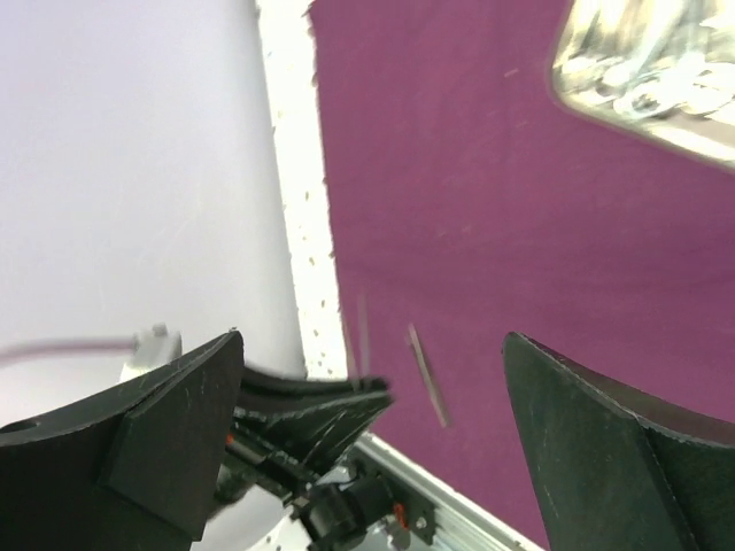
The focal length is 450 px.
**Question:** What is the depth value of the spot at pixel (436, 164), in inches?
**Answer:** about 18.2 inches

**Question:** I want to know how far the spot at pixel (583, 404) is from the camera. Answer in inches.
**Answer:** about 3.6 inches

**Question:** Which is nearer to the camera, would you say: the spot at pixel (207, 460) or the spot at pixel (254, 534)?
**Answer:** the spot at pixel (207, 460)

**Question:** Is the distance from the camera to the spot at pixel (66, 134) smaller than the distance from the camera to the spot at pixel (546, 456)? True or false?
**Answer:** false

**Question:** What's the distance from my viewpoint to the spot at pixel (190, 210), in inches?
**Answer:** about 28.5 inches

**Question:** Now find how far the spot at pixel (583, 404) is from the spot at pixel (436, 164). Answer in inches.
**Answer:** about 15.7 inches

